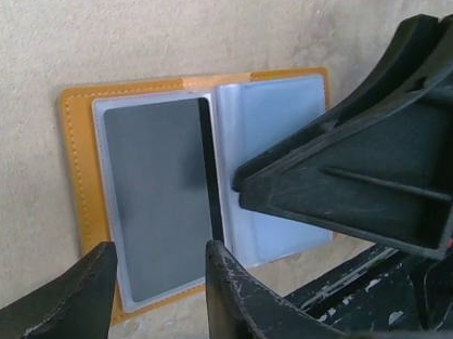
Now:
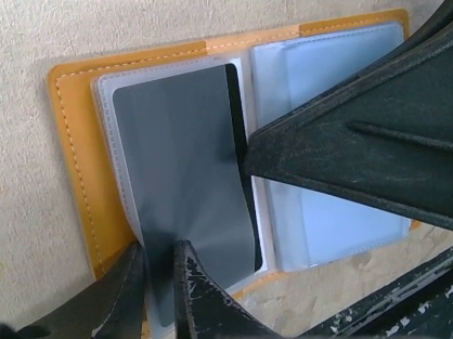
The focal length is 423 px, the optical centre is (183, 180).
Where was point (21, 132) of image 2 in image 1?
[11, 136]
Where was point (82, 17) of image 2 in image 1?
[64, 47]
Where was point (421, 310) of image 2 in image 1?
[345, 302]
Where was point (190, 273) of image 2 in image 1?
on the gripper
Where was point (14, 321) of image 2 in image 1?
out of view
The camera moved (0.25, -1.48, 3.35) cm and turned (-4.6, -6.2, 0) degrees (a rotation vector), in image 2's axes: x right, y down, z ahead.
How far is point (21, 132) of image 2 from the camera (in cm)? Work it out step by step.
Match in image 1: (11, 136)
Lens distortion: small
With the camera's turn undone = (11, 136) rotated by (4.6, 6.2, 0) degrees = (61, 104)
Parallax in x = 61 - 21 = 40 px
Pixels from centre = 61 - 183 = -122 px
Depth = (focal length * move right - pixels from centre * move ahead) / parallax = (423 * 0.25 - (-122) * 3.35) / 40 = (105.75 - (-408.7)) / 40 = 514.45 / 40 = 12.9 cm
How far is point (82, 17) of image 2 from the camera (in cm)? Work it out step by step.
Match in image 1: (64, 47)
Lens distortion: small
With the camera's turn undone = (64, 47) rotated by (4.6, 6.2, 0) degrees = (109, 12)
Parallax in x = 109 - 82 = 27 px
Pixels from centre = 109 - 183 = -74 px
Depth = (focal length * move right - pixels from centre * move ahead) / parallax = (423 * 0.25 - (-74) * 3.35) / 27 = (105.75 - (-247.9)) / 27 = 353.65 / 27 = 13.1 cm
